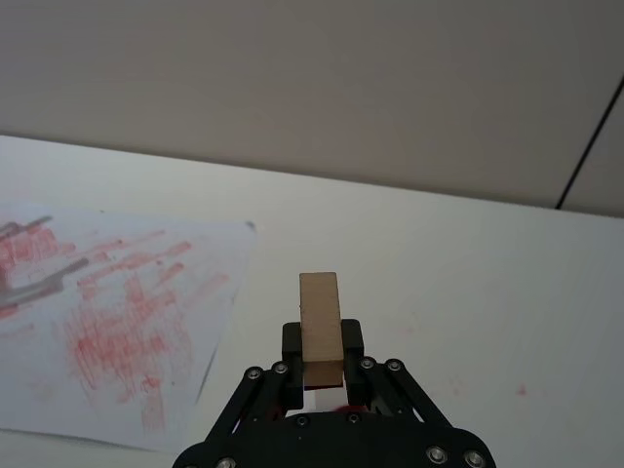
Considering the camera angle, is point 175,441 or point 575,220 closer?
point 175,441

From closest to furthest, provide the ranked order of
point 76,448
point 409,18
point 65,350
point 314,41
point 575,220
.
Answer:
point 76,448 < point 65,350 < point 409,18 < point 314,41 < point 575,220

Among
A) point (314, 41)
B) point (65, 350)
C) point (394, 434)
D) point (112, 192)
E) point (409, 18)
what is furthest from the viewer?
point (112, 192)

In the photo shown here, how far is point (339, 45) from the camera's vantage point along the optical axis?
33.6cm

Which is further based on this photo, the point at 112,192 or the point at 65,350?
the point at 112,192

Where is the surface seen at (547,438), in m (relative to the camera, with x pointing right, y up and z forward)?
(0.145, -0.125, 0.233)

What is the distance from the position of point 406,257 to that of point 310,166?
154 mm

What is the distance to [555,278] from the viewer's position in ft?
1.07

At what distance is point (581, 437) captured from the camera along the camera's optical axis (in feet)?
0.77

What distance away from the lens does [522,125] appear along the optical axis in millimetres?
343

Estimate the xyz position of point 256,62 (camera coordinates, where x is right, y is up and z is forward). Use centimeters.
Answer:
(-5.2, 16.3, 36.4)

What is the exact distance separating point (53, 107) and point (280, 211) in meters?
0.32

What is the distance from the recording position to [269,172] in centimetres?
43.5

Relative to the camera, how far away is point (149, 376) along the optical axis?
0.26 meters

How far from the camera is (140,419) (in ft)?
0.80

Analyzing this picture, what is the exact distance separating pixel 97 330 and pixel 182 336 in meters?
0.07

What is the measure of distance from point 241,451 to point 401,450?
4.2 cm

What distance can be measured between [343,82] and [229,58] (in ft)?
0.37

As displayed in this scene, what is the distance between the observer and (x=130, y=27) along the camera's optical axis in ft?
1.22

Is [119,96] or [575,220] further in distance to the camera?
[119,96]

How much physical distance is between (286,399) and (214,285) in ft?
0.63

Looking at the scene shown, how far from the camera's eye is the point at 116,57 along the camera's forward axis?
0.40m

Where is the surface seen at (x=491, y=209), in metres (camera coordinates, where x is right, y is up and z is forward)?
(0.182, 0.025, 0.386)
